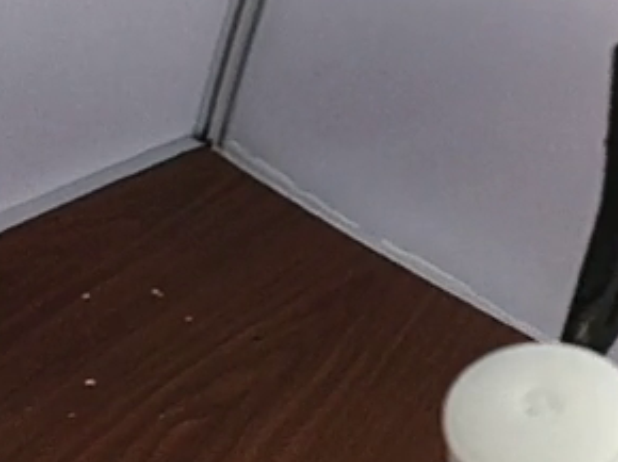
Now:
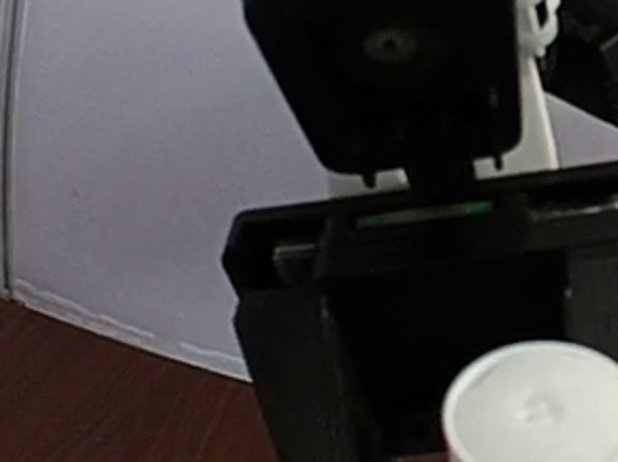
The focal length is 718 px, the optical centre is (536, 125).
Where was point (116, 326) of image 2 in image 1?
[322, 208]
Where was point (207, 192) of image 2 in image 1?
[457, 101]
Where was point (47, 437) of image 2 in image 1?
[244, 297]
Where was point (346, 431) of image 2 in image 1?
moved
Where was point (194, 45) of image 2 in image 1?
out of view
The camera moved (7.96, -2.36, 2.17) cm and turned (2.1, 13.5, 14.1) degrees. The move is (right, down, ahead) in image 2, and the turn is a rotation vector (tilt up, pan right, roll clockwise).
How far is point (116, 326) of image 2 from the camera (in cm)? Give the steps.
Match in image 1: (322, 208)
Lens distortion: too large to triangulate
Depth ≈ 65.6 cm
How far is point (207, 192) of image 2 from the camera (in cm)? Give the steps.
Match in image 1: (457, 101)
Lens distortion: too large to triangulate
Depth ≈ 64.7 cm
